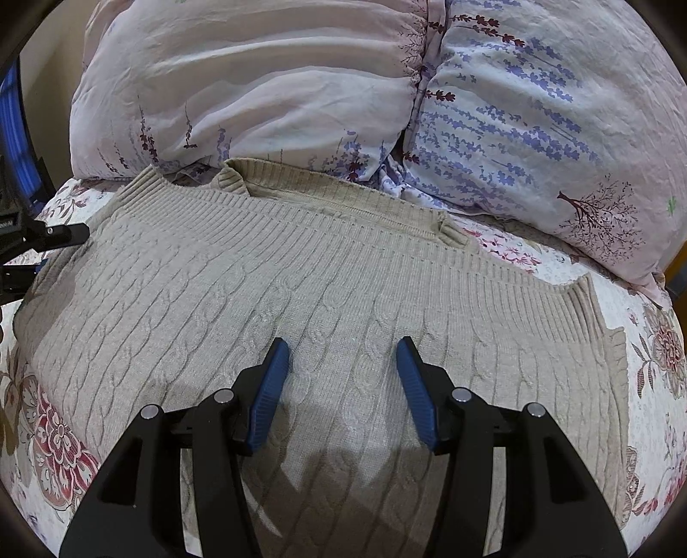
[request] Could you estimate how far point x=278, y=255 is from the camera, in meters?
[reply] around 0.156 m
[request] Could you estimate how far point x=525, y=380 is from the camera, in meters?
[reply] around 0.110 m
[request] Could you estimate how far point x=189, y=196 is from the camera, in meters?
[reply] around 0.198 m
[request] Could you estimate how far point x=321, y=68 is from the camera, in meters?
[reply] around 0.156 m
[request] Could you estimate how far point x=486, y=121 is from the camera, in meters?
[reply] around 0.163 m
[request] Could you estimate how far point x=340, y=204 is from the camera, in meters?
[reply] around 0.204 m
